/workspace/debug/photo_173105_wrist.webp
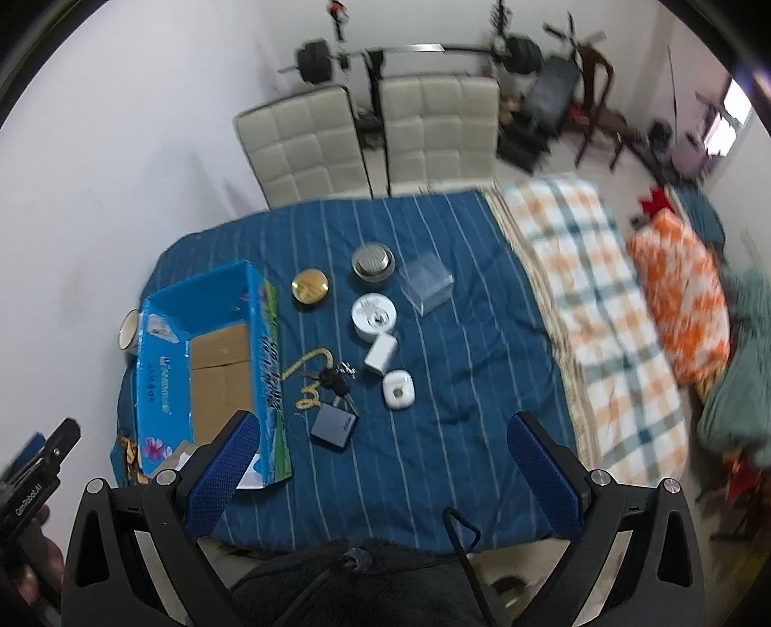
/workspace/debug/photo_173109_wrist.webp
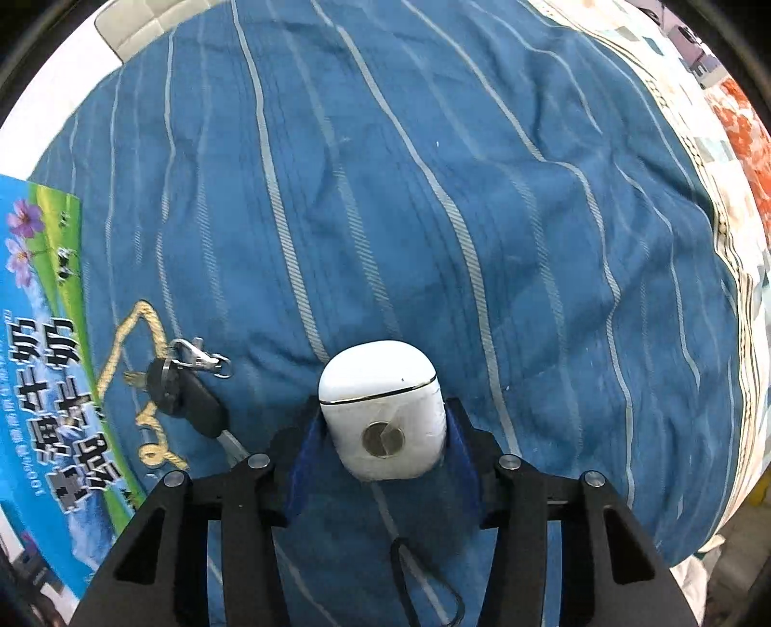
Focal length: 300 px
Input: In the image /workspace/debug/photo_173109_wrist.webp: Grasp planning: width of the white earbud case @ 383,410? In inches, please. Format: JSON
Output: {"result_in": 1.7}
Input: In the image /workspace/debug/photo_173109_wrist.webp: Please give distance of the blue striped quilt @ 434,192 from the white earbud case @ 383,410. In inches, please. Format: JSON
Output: {"result_in": 3.8}
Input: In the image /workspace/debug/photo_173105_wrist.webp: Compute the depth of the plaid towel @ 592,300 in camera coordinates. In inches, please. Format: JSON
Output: {"result_in": 18.8}
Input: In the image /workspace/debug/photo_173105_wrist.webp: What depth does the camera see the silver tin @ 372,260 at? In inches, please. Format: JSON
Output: {"result_in": 19.9}
